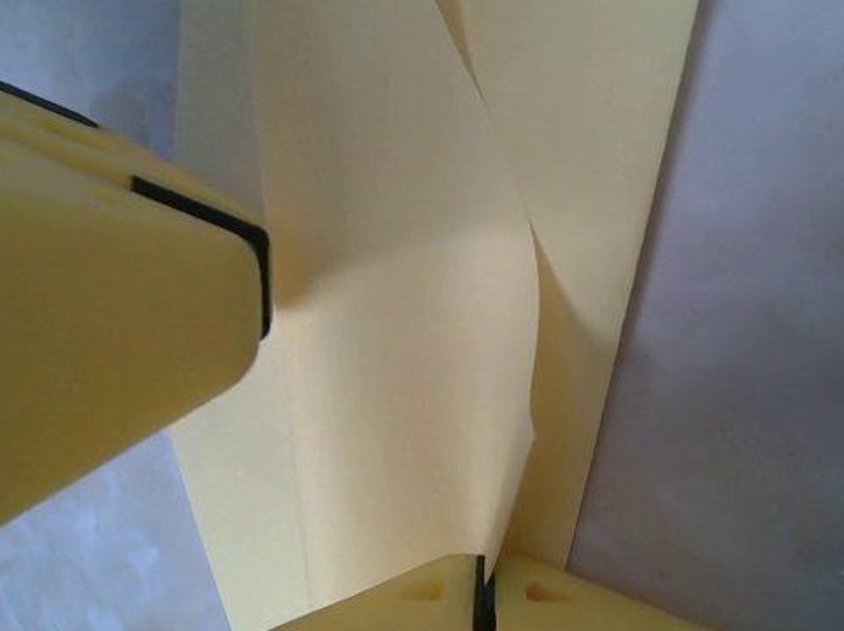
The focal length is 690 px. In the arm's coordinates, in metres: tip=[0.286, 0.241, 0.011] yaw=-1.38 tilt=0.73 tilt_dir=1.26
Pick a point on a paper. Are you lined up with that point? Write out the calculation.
Paper: pixel (467, 63)
Going straight down, the gripper lands at: (500, 583)
Offset right in the picture ≈ -0.004 m
Offset up in the picture ≈ 0.069 m
Picture right, in the arm's axes = (cos(yaw), sin(yaw)) = (cos(-1.38), sin(-1.38)) = (0.190, -0.982)
Picture up, in the arm's axes = (-sin(yaw), cos(yaw)) = (0.982, 0.190)
Move = offset right · picture right + offset up · picture up = -0.004 · (0.190, -0.982) + 0.069 · (0.982, 0.190) = (0.067, 0.017) m
New position = tip + move = (0.286, 0.241) + (0.067, 0.017) = (0.353, 0.258) m
Length of the move = √(0.067² + 0.017²) = 0.069 m
Lined up (within 0.02 m)? 0.069 ≥ 0.02, so no
